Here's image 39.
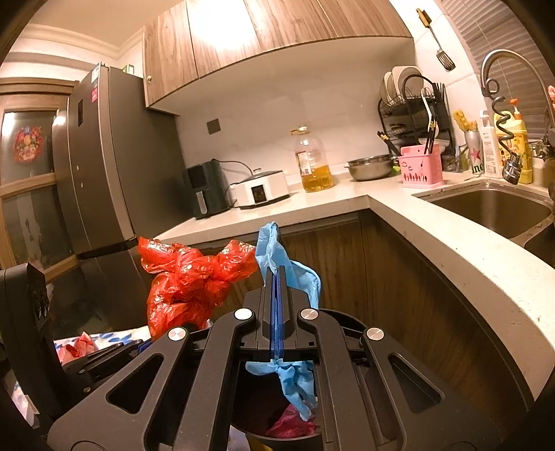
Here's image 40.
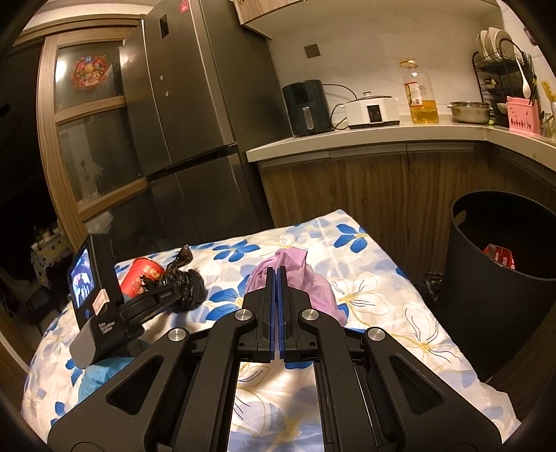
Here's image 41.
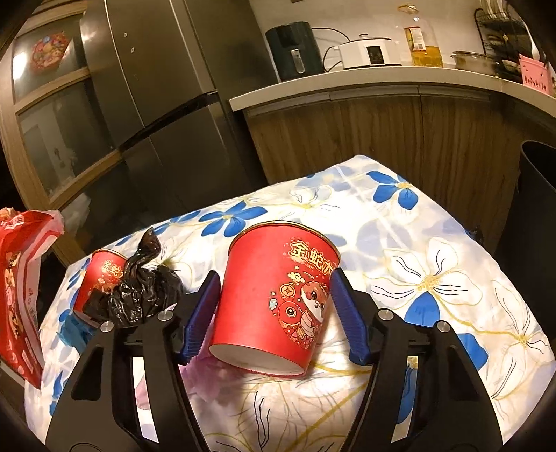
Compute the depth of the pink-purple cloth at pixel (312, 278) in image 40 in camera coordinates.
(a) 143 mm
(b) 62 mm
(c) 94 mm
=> a
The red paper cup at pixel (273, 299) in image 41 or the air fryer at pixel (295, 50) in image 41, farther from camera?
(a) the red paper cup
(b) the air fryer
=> b
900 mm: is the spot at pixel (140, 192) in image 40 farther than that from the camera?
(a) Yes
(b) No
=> a
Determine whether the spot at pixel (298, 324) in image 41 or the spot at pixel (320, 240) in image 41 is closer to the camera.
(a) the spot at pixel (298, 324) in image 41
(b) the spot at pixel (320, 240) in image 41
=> a
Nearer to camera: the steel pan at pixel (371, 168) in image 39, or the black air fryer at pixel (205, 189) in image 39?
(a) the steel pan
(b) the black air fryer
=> a
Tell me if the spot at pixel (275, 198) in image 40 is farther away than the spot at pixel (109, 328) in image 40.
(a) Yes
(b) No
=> a
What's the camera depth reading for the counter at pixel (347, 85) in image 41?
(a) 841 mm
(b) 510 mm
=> b
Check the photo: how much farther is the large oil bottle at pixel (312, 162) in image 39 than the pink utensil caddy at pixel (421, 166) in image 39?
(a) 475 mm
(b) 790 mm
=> a
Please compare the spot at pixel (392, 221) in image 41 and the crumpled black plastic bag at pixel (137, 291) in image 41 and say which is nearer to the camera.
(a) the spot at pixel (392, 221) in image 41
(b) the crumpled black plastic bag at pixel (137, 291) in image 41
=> b
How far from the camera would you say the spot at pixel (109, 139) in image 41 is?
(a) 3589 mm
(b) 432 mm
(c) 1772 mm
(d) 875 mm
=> d
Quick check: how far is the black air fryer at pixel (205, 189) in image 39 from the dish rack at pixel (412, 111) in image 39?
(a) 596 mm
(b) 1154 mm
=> b
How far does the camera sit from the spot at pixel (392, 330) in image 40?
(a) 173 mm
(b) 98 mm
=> a
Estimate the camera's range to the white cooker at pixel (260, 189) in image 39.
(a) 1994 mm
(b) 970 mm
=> b
